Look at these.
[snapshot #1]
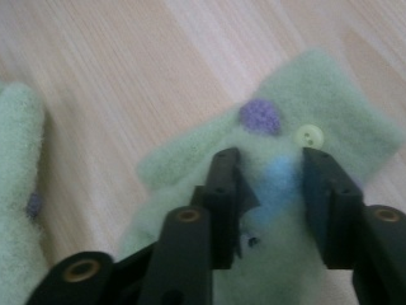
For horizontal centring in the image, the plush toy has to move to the left.
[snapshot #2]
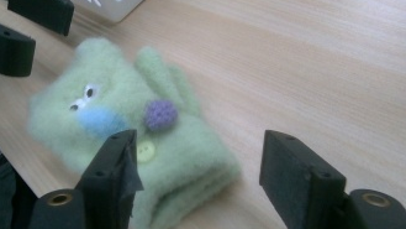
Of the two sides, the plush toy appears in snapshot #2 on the left.
